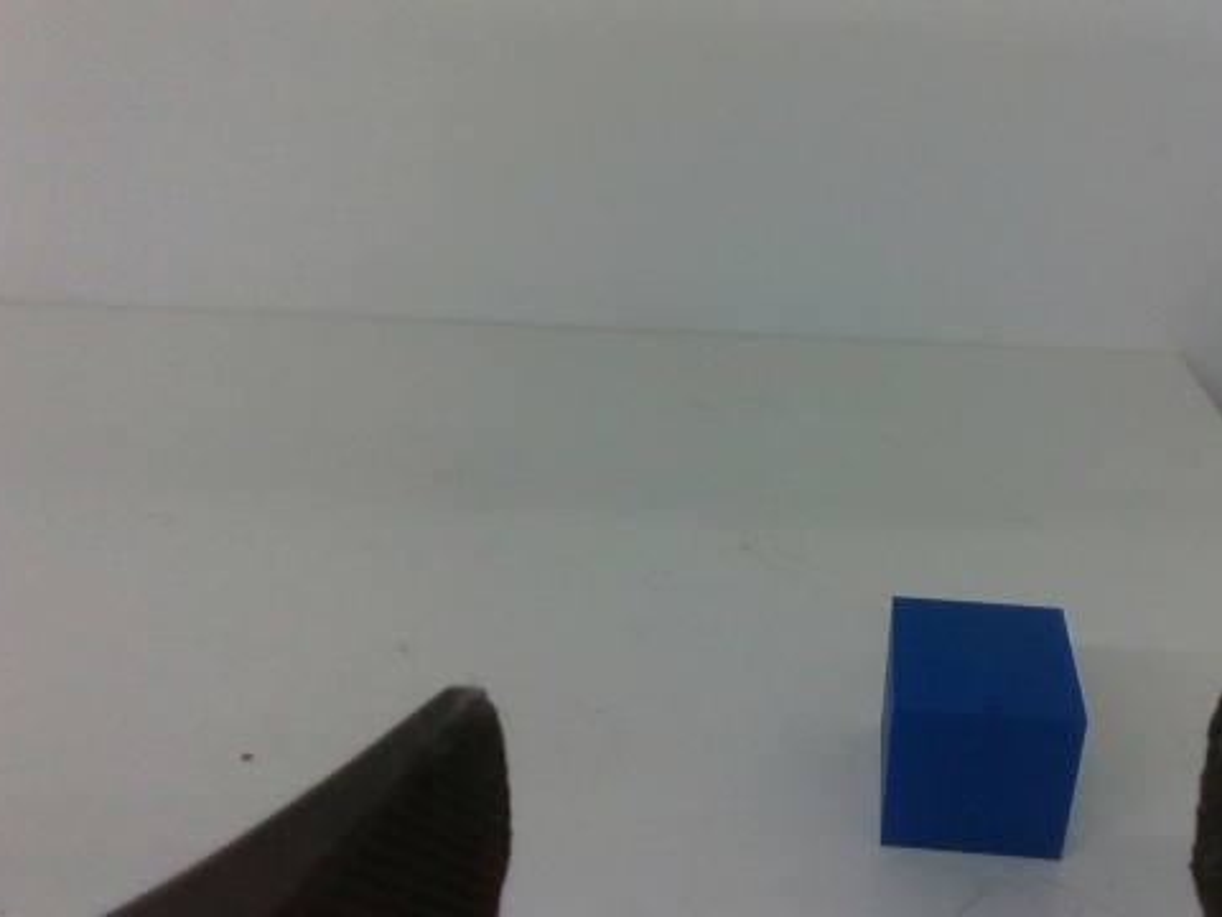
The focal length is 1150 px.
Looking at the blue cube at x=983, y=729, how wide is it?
About 4.9 cm across.
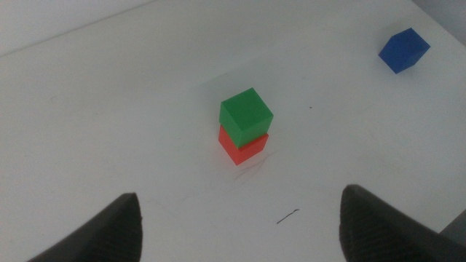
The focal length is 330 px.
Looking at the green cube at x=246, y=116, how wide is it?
About 6.5 cm across.
